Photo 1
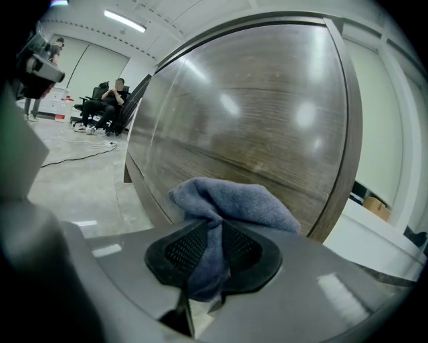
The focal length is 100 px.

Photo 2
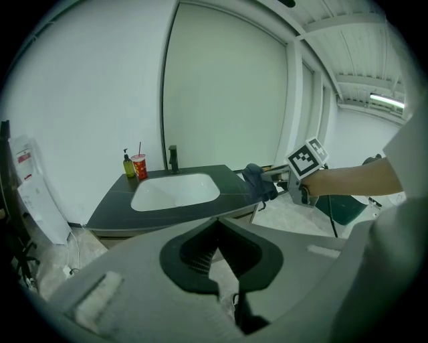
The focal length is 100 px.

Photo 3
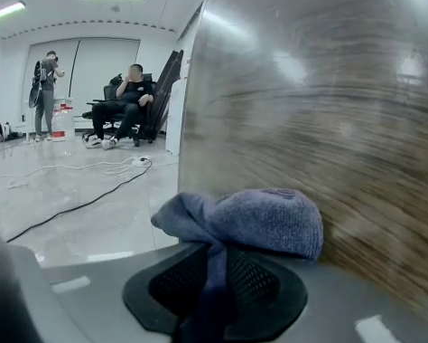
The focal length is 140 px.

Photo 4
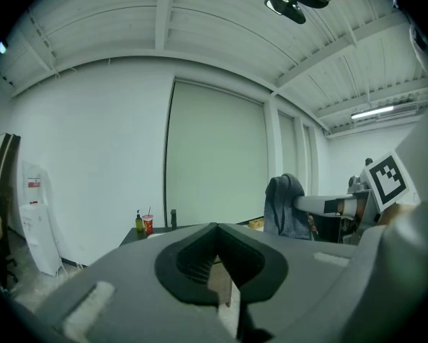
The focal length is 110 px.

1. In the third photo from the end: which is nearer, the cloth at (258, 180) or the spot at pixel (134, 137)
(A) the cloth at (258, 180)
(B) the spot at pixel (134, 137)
(A) the cloth at (258, 180)
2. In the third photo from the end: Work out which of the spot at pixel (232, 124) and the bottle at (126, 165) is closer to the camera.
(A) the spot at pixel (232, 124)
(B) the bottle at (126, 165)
(B) the bottle at (126, 165)
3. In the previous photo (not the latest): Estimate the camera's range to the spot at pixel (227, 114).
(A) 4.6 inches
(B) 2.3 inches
(A) 4.6 inches
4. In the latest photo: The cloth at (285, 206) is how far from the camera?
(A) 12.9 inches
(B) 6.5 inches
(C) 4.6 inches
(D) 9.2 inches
(B) 6.5 inches
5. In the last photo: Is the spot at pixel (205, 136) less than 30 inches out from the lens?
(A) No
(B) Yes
(A) No
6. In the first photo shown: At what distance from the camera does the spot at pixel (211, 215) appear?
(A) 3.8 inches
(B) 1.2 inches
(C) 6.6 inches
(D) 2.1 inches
(A) 3.8 inches
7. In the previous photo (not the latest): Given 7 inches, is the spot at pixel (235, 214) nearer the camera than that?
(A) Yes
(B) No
(A) Yes
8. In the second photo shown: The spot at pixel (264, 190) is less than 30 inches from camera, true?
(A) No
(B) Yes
(B) Yes
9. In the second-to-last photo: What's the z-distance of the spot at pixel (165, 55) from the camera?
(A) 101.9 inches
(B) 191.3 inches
(A) 101.9 inches
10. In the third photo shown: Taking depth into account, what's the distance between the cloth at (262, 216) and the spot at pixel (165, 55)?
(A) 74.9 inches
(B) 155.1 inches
(B) 155.1 inches
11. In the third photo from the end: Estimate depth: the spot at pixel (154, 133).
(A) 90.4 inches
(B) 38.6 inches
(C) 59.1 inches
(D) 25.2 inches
(D) 25.2 inches
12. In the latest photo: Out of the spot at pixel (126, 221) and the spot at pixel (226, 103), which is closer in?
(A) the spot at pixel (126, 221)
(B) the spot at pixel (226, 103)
(A) the spot at pixel (126, 221)
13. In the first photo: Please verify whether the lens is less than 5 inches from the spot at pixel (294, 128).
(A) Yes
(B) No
(A) Yes
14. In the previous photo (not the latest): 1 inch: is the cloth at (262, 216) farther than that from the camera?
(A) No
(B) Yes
(B) Yes
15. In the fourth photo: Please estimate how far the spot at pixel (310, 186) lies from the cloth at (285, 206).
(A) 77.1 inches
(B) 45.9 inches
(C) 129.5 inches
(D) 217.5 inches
(C) 129.5 inches
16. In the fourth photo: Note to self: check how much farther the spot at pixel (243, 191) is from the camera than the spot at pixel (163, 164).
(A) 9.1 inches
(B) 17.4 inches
(B) 17.4 inches
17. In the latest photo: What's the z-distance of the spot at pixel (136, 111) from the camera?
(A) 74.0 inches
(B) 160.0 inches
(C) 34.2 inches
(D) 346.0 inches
(C) 34.2 inches
